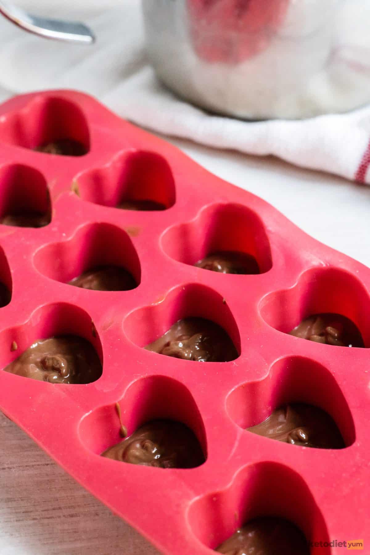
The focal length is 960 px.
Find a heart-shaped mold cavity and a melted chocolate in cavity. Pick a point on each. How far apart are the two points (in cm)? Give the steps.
Heart-shaped mold cavity: at (294, 391), depth ≈ 23.4 cm
Melted chocolate in cavity: at (159, 446), depth ≈ 22.6 cm
Difference across the image ≈ 3.5 cm
Depth difference = 23.4 - 22.6 = 0.8 cm
Total distance = √(difference across the image² + depth difference²) = √(3.5² + 0.8²) = 3.6 cm
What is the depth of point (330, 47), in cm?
27.8
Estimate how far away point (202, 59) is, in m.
0.289
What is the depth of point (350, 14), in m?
0.271
